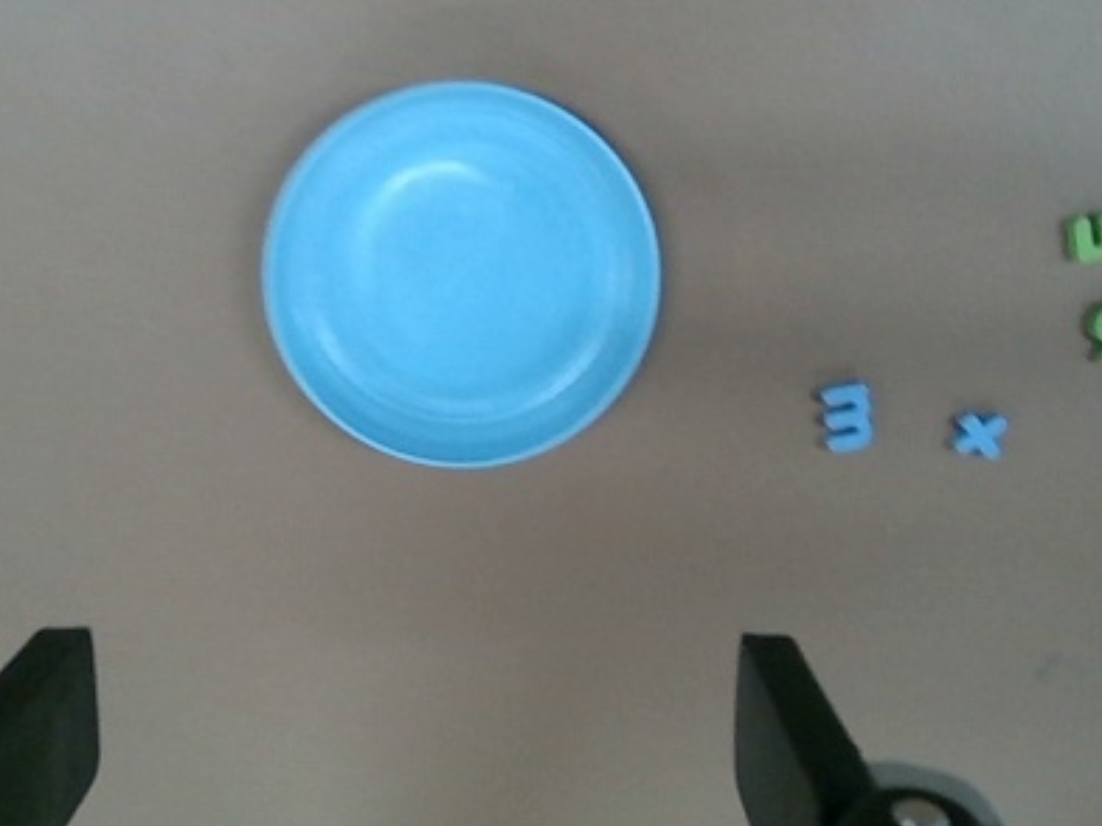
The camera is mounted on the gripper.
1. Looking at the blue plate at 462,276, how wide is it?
About 20.2 cm across.
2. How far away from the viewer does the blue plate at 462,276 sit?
The blue plate at 462,276 sits about 57.3 cm away.
